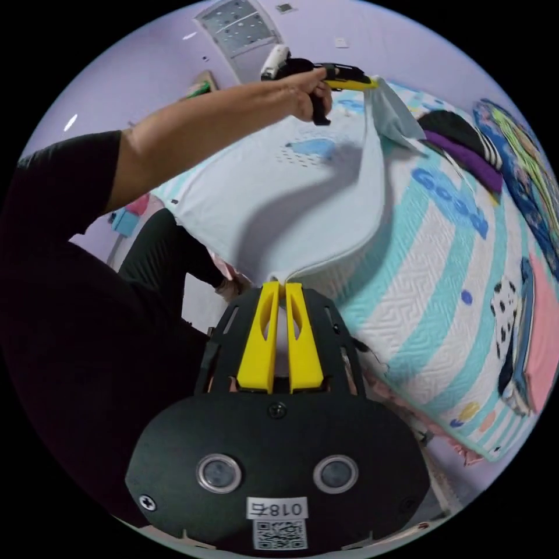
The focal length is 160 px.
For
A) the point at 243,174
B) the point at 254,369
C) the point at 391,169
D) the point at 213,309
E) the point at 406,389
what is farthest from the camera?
the point at 213,309

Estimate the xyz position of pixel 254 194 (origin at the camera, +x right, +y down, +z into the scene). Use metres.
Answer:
(-0.065, -0.214, 0.350)

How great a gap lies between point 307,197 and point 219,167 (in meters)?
0.317

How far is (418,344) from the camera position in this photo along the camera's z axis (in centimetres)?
21.0

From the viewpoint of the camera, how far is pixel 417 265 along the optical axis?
234 mm

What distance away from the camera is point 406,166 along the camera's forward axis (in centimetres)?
27.1

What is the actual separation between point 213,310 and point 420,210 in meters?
1.048

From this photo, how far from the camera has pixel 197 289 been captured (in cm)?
102.8

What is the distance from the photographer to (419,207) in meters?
0.248

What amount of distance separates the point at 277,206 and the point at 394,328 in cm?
32.6

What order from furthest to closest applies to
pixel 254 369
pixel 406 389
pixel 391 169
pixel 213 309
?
pixel 213 309, pixel 391 169, pixel 406 389, pixel 254 369

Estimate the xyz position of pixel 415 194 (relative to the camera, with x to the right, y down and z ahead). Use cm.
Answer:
(29.6, -20.1, 25.5)

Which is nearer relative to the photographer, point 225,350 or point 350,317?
point 225,350

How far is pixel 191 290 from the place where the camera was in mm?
1043

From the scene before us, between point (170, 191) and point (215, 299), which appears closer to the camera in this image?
point (170, 191)

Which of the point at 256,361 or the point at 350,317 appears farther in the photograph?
the point at 350,317

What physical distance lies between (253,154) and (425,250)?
504 millimetres

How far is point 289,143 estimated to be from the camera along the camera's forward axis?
0.373m

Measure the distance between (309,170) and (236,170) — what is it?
0.210 m

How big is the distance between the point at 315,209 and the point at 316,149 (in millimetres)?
218

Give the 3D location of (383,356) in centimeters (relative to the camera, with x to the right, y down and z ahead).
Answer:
(17.7, 12.4, 23.7)

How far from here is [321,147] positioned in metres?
0.342

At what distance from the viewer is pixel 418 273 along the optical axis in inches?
9.08
